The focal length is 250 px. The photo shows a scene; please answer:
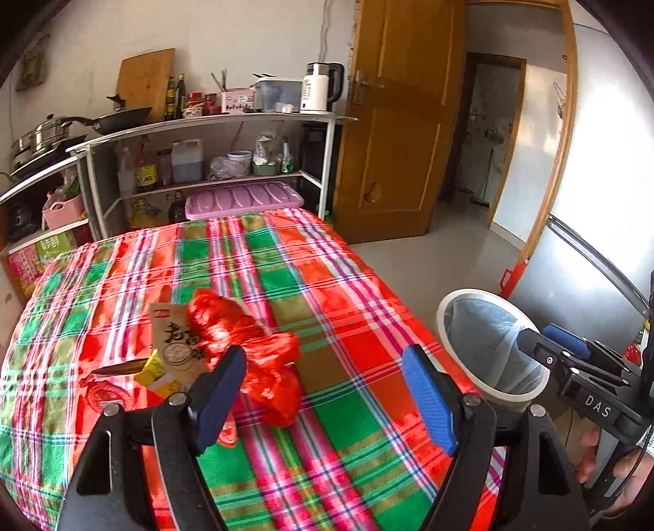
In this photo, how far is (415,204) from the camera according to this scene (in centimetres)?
150.7

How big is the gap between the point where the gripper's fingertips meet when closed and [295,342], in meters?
0.039

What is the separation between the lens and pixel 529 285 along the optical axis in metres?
0.623

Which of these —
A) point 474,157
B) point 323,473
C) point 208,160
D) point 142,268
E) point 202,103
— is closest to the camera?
point 323,473

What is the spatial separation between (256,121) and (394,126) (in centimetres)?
73.9

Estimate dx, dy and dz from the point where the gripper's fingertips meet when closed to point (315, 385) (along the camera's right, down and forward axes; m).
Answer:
(-0.006, 0.057, 0.078)

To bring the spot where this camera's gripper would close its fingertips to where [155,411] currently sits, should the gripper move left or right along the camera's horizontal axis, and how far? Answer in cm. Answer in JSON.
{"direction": "left", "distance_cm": 5.3}

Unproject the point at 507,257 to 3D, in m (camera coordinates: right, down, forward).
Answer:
(1.578, -0.200, 1.728)

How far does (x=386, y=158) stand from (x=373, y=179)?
0.146 metres

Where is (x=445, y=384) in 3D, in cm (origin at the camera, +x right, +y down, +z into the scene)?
(4.5, 3.7, 7.9)

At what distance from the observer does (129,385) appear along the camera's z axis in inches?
6.63

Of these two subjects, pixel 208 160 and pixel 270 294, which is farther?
pixel 208 160

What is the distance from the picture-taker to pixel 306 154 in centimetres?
123.6

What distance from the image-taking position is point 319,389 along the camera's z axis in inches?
8.08

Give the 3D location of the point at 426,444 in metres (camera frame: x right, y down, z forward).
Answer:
(0.086, 0.136, 0.165)

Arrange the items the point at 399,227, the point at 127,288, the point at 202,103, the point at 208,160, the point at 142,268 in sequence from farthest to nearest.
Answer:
the point at 399,227, the point at 208,160, the point at 202,103, the point at 142,268, the point at 127,288

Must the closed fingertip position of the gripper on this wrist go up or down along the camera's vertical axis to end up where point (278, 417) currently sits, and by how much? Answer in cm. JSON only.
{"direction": "down", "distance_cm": 6.2}

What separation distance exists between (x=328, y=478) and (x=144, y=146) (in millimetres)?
1317

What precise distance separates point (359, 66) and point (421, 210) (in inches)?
39.77

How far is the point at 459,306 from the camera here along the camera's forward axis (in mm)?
421

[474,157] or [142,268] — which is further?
[474,157]

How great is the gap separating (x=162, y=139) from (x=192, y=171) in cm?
25.7

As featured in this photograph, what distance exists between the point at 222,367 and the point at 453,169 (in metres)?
3.246

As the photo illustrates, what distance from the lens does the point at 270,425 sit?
0.568 feet

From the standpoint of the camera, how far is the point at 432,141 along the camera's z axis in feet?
4.129

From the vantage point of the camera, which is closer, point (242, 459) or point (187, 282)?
point (242, 459)

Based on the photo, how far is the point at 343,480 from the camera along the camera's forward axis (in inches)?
5.58
